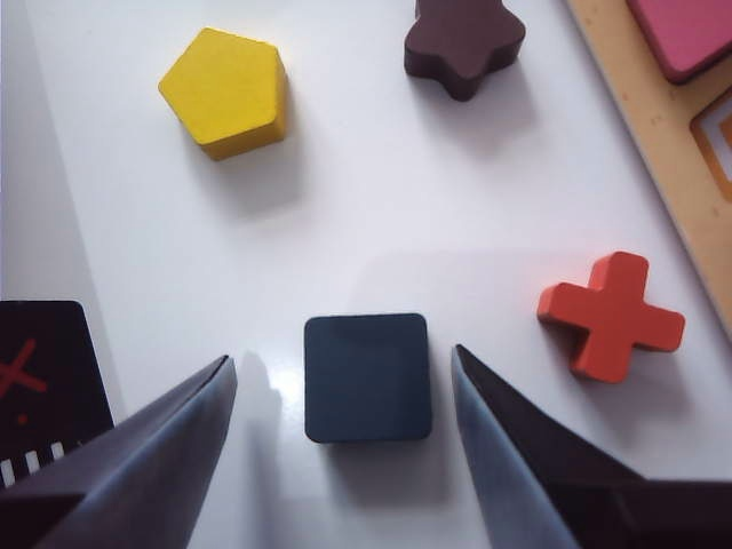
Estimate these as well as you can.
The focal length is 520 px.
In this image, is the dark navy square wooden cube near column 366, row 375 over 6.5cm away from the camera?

yes

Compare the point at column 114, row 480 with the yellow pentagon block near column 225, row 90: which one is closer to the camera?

the point at column 114, row 480

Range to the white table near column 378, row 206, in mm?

approximately 155mm

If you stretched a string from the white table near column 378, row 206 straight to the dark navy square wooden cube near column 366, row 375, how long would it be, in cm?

approximately 5.1cm

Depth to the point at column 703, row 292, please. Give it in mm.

approximately 146mm

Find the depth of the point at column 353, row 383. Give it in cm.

approximately 13.5cm

